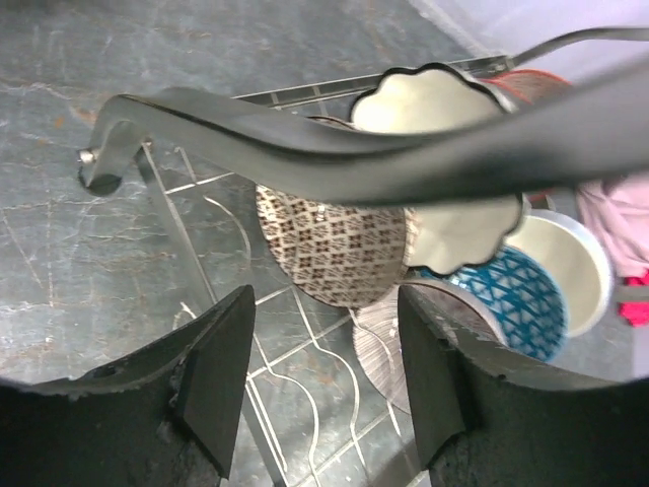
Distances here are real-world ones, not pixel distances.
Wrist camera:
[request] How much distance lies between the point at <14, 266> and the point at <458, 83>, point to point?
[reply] Around 27.5cm
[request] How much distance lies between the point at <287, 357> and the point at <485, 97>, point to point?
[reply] Around 22.9cm
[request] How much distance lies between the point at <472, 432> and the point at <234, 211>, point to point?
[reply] Around 25.6cm
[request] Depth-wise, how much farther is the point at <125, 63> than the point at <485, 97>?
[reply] Around 4.9cm
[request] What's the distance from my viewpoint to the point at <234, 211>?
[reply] Around 30.0cm
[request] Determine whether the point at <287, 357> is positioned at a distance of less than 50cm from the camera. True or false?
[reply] True
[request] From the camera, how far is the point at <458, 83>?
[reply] Around 22.6cm
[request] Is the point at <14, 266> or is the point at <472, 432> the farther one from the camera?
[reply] The point at <14, 266>
